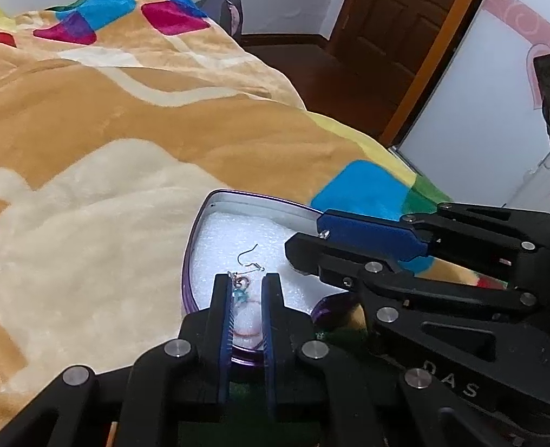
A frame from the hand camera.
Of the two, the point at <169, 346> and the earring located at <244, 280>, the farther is the earring located at <244, 280>.
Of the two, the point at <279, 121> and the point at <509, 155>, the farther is the point at <509, 155>.
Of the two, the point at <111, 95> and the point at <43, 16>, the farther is the point at <43, 16>.
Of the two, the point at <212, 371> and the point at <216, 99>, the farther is the point at <216, 99>.
